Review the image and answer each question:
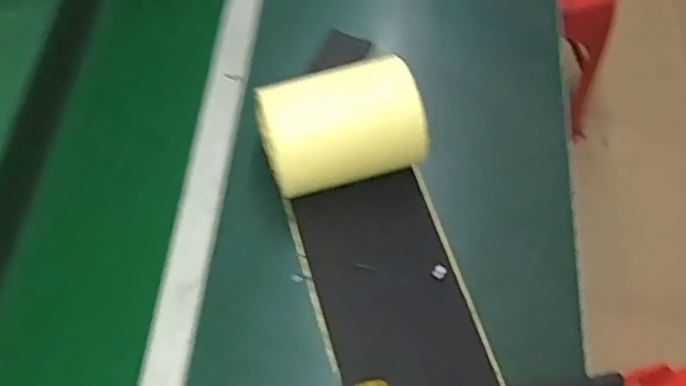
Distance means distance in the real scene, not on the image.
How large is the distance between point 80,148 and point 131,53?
0.158 m

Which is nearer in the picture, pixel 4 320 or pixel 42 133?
pixel 4 320

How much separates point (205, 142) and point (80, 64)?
0.181 metres

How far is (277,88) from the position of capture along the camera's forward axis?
0.651 metres

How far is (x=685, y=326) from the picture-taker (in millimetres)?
1528

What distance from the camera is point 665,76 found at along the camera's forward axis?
5.511 feet

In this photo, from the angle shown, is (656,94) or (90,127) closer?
(90,127)

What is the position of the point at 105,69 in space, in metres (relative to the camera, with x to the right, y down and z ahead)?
(-0.295, -0.153, 0.798)

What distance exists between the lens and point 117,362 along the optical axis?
2.270 ft

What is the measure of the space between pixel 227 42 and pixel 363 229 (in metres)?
0.309

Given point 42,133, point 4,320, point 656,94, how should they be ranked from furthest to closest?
point 656,94
point 42,133
point 4,320

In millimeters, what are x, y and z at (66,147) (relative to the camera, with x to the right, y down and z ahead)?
(-313, -52, 728)

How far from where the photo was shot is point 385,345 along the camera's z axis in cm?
67.8

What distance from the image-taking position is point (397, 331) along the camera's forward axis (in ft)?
2.225

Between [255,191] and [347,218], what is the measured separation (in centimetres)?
11.5

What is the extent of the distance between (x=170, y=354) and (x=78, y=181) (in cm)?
22.9

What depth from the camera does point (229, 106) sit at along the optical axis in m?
0.776

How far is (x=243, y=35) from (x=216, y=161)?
183mm

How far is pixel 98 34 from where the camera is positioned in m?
0.797

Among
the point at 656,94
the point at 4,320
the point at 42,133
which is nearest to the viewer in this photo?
the point at 4,320

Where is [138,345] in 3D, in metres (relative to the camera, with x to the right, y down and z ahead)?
(-0.224, 0.167, 0.708)

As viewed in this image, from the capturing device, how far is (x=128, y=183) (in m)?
0.779
